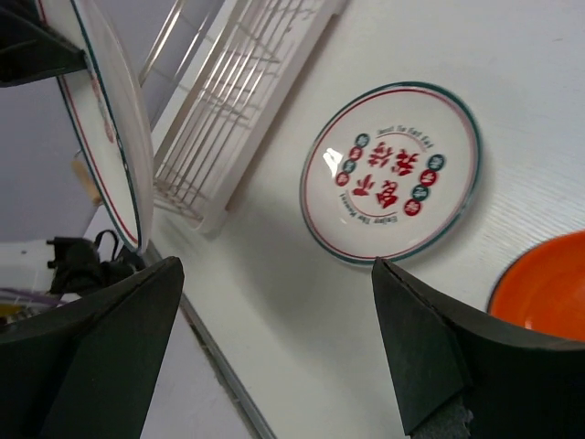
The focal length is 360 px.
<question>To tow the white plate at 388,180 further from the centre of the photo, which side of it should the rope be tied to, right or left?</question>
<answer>Right</answer>
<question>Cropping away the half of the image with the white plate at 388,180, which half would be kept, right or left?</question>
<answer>Left</answer>
